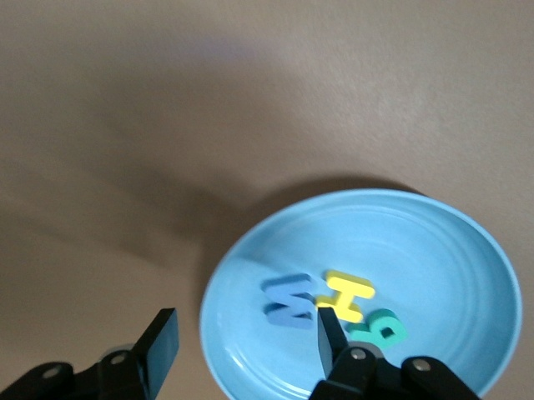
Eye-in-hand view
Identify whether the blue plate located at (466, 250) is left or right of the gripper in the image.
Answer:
right
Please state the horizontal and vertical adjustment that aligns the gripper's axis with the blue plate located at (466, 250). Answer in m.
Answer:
right: 0.129 meters, up: 0.027 meters
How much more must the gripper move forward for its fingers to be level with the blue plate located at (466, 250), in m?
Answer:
0.029 meters
